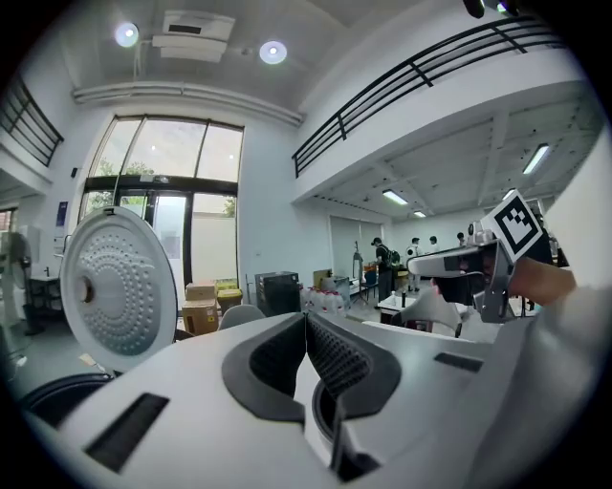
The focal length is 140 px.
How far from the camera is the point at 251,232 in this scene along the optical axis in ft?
12.956

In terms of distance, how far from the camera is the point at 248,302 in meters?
3.338

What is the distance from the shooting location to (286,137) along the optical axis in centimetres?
494.6

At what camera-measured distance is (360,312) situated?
426.4 centimetres

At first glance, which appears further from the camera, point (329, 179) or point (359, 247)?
point (359, 247)

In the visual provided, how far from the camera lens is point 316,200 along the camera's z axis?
538.0cm

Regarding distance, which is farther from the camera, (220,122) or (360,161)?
(220,122)

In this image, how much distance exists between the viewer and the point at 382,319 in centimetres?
216.6

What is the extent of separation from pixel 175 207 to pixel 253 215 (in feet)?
7.320

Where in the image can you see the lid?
(120, 287)

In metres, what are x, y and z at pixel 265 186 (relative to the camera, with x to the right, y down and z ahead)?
(-1.268, -1.750, 4.304)

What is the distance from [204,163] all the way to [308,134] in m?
3.563

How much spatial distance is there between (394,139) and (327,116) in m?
2.834

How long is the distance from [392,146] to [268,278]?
131.39 inches

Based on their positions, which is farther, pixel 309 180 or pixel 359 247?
pixel 359 247

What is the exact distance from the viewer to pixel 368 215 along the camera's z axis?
7.312 m

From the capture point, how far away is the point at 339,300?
374.5 centimetres

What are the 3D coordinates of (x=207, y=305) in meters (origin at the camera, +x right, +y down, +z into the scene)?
(-1.977, 1.255, 2.463)
